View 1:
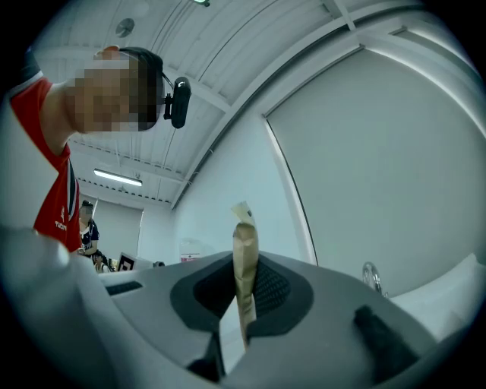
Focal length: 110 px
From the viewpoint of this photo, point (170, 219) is 348 cm away.
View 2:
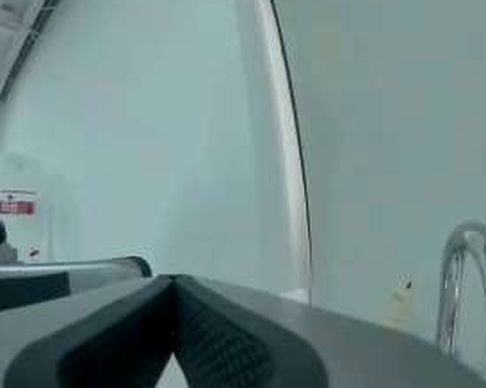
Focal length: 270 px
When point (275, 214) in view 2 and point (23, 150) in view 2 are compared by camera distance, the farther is point (23, 150) in view 2.
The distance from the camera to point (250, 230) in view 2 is 49 cm.
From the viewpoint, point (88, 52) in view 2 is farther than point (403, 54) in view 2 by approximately 45 cm.
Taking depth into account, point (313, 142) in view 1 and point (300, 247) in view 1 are 73 cm apart.
